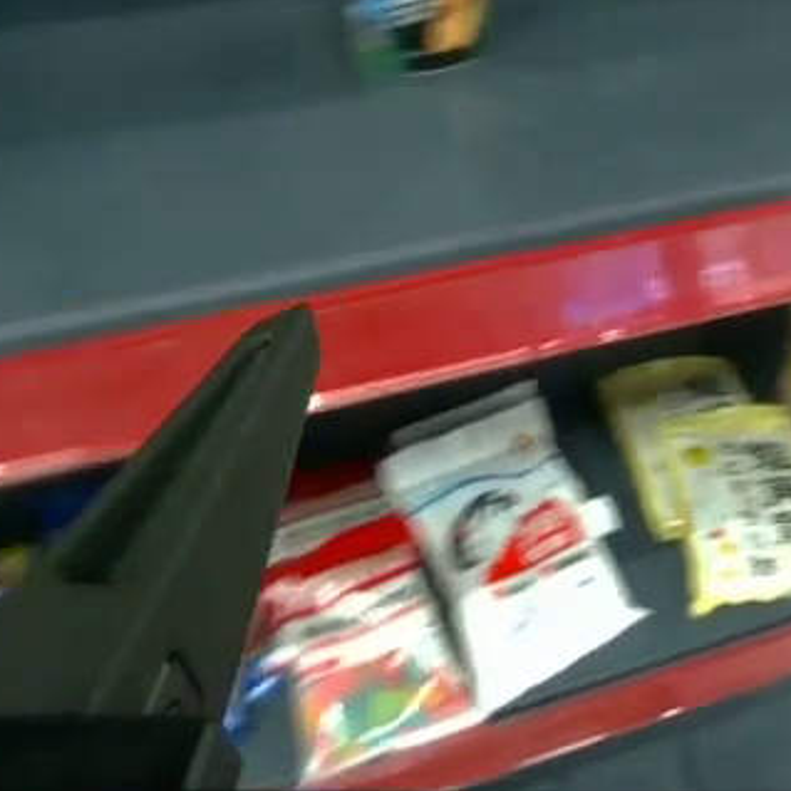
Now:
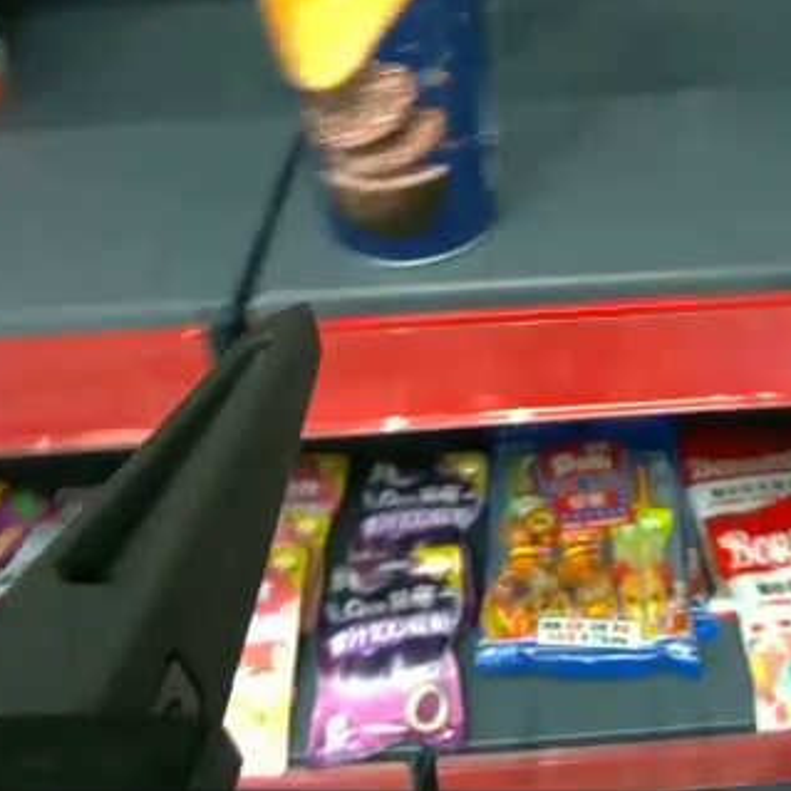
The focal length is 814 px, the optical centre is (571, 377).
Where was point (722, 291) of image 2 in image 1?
out of view
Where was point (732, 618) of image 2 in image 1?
[286, 668]
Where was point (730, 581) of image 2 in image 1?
[279, 631]
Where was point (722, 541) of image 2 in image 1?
[270, 591]
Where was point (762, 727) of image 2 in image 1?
[306, 778]
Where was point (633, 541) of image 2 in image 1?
hidden
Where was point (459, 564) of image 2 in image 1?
out of view
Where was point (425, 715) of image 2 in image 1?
out of view
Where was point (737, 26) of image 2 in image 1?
[30, 83]
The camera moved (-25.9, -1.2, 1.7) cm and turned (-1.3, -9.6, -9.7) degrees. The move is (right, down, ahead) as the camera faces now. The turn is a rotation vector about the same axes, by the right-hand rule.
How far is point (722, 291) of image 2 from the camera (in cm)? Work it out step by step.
Match in image 1: out of view, so can't triangulate
Estimated depth ≈ 27.5 cm
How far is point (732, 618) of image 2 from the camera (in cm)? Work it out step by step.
Match in image 1: (286, 668)
Lens distortion: small
With the camera's turn undone = (286, 668) rotated by (1.3, 9.6, 9.7) degrees = (392, 596)
Parallax in x = 392 − 732 = -340 px
Pixels from centre = 392 − 571 = -179 px
Depth = (focal length × move right − pixels from centre × move ahead) / parallax = (814 × (-25.9) − (-179) × 1.7) / (-340) = (-21082.6 − (-304.3)) / (-340) = -20778.3 / (-340) = 61.1 cm
